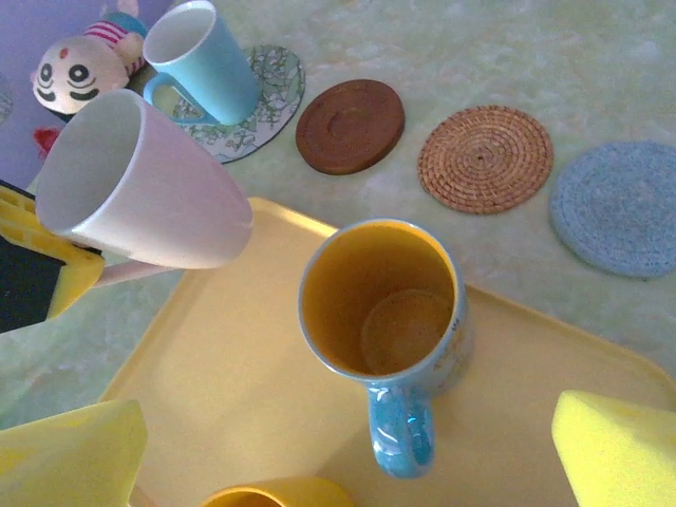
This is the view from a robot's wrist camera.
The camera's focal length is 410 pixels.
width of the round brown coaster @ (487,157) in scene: 4.2 in.
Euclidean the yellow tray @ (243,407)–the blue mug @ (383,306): 5.4 in.
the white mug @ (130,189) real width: 2.9 in.
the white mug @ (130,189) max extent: 4.3 in.
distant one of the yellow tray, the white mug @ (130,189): The yellow tray.
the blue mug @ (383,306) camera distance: 12.3 in.
